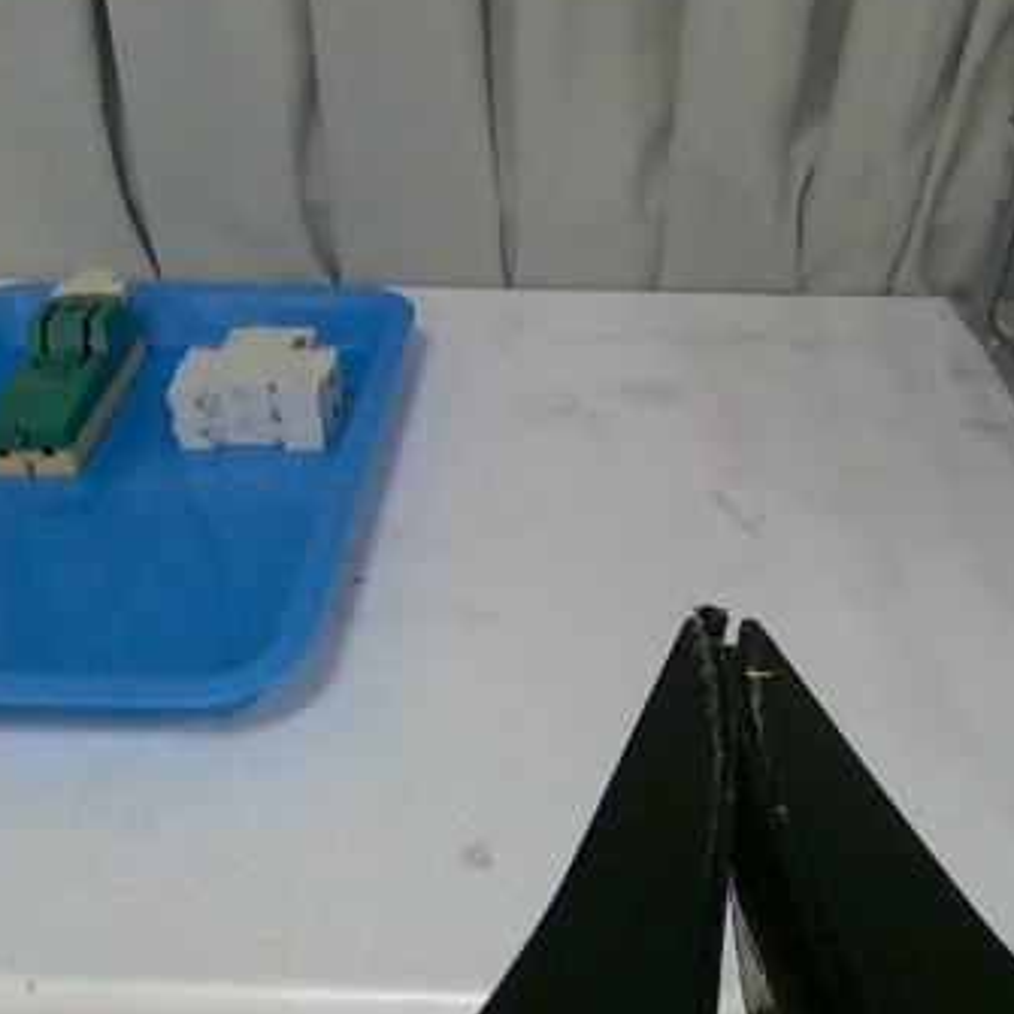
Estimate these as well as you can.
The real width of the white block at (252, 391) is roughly 81 mm.
